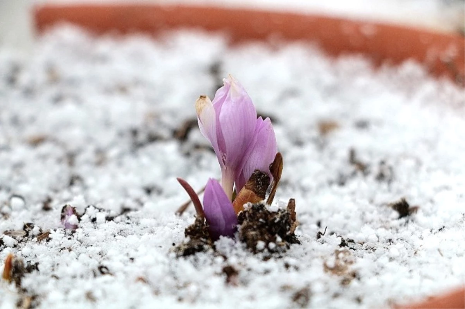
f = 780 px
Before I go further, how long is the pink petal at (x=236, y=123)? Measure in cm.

3.5

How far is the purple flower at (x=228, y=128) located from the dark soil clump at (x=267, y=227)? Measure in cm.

4.3

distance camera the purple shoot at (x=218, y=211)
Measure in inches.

12.2

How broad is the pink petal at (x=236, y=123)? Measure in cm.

1.5

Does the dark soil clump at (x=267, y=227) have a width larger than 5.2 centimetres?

no

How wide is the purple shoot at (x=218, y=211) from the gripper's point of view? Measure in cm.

1.1

